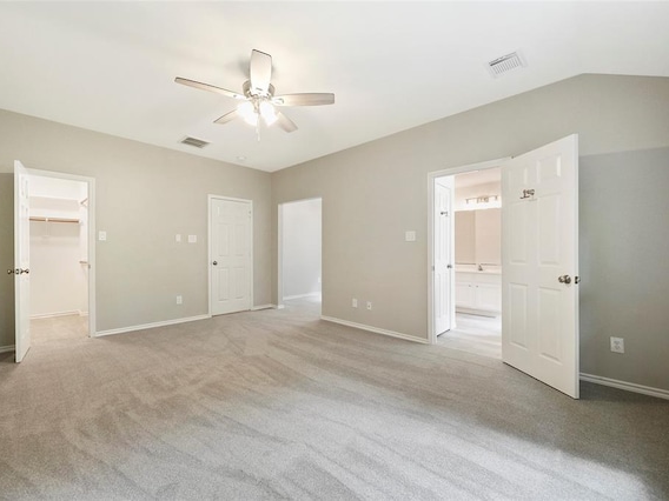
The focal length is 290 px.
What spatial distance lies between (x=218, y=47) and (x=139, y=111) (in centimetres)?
166

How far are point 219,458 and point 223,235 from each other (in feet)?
13.4

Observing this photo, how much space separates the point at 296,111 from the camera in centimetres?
327

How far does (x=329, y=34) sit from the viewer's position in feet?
6.94

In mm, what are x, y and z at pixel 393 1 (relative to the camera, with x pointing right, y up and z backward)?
(372, 1587, -1868)

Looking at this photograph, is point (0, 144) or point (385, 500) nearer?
point (385, 500)

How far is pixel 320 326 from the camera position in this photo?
4.46m

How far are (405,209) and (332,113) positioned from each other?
155 centimetres

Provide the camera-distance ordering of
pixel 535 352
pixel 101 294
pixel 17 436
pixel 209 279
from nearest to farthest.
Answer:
1. pixel 17 436
2. pixel 535 352
3. pixel 101 294
4. pixel 209 279

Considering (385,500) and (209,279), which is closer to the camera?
(385,500)

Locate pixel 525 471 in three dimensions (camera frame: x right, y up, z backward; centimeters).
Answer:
(101, -118, -160)

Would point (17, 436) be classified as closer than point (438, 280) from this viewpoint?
Yes

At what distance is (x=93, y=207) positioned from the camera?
375 centimetres

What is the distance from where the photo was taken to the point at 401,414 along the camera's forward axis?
2.11m

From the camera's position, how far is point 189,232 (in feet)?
15.4

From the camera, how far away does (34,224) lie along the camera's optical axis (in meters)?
4.74

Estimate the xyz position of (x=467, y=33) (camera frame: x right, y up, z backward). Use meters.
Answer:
(0.95, 1.57, -2.16)

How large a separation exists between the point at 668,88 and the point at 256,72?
128 inches

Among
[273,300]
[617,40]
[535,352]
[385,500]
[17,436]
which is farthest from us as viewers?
[273,300]

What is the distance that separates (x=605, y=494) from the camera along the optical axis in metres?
1.48

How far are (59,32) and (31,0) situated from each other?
10.3 inches

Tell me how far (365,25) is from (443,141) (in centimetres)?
192

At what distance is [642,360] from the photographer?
2528 millimetres
